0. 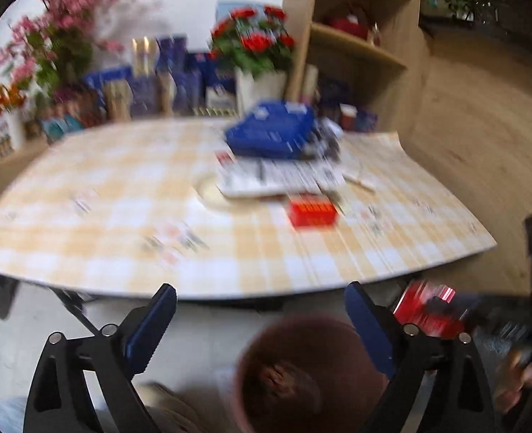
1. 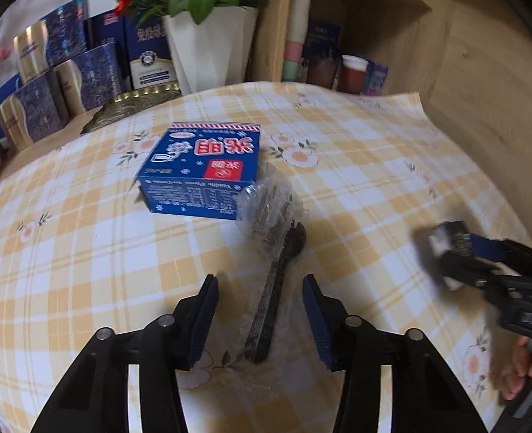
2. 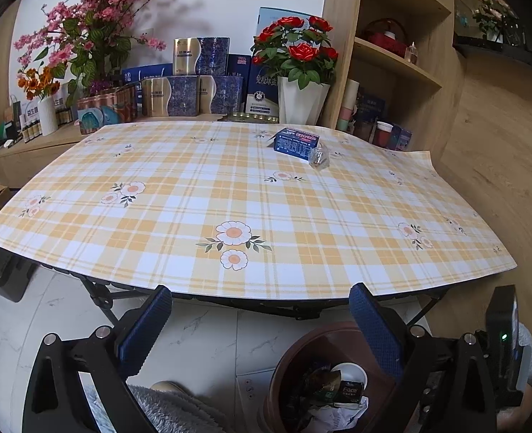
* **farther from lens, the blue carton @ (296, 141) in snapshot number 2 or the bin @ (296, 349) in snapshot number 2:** The blue carton.
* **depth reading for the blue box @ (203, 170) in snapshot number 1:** 13.6 cm.
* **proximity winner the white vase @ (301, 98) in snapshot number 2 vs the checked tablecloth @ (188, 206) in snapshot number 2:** The checked tablecloth.
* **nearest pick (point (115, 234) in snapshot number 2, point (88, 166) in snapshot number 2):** Point (115, 234) in snapshot number 2.
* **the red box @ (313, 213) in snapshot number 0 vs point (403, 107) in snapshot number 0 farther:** Point (403, 107) in snapshot number 0.
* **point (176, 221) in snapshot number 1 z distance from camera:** 15.6 cm.
